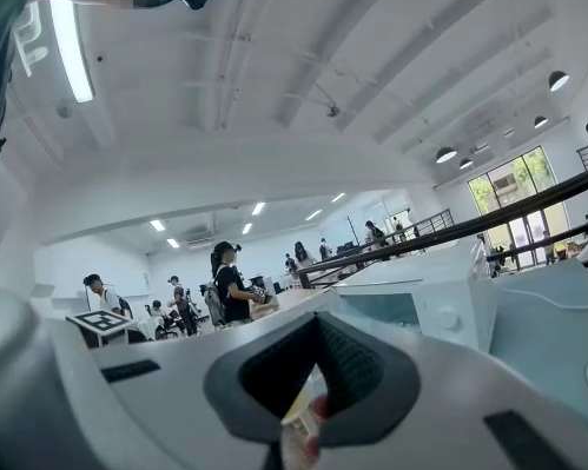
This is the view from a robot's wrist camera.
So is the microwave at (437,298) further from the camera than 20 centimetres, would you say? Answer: yes
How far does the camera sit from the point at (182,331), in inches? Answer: I'd estimate 183.0 inches.
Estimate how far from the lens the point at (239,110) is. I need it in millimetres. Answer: It's about 2524 millimetres away.
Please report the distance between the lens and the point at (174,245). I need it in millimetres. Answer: Roughly 5615 millimetres.
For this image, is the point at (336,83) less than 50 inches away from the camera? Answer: no
